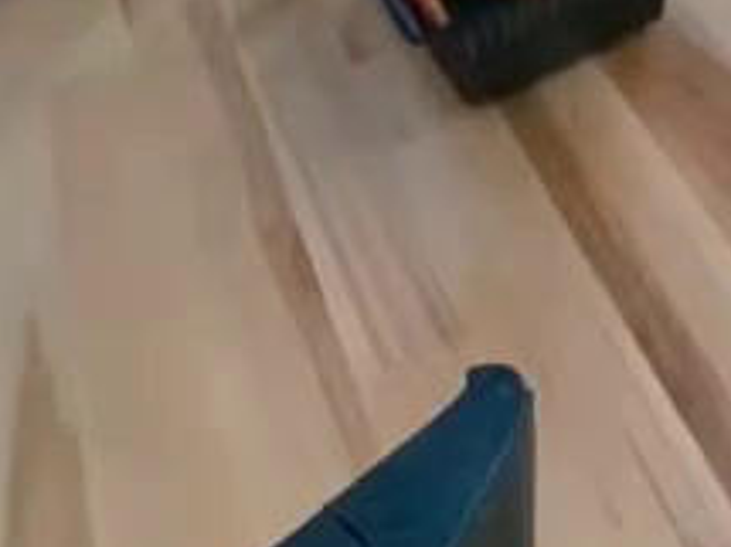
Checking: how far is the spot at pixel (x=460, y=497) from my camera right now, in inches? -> 3.0 in
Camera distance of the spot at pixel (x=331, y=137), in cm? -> 45.3 cm
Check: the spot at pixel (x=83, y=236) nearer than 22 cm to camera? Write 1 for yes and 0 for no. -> 0
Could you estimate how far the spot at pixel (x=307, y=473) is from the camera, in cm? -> 36.2 cm
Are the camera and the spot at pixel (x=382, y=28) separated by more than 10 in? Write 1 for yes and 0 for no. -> 1
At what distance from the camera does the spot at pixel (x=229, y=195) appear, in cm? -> 45.2 cm
